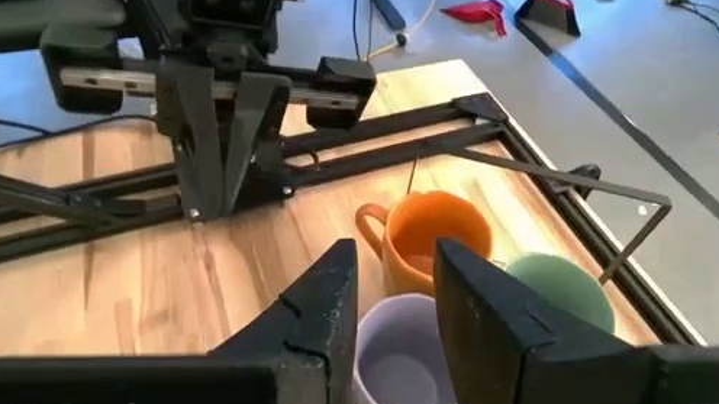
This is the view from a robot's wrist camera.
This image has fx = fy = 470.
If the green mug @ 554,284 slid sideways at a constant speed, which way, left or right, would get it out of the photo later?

left

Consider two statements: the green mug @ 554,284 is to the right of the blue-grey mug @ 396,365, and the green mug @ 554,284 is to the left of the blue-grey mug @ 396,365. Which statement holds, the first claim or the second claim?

the first claim

